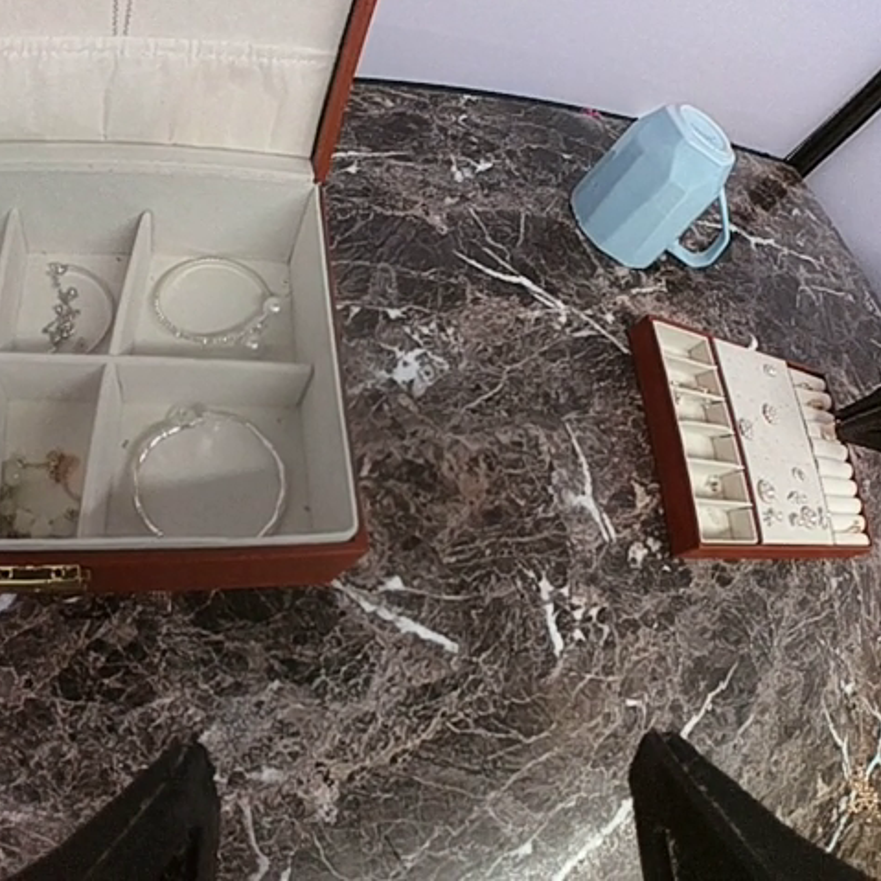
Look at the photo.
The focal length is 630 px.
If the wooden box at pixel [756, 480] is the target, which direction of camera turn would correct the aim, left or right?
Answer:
right
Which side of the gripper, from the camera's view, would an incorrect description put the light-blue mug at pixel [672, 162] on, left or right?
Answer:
left
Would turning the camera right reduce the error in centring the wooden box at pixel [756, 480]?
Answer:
yes
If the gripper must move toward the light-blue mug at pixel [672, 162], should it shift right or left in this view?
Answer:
right
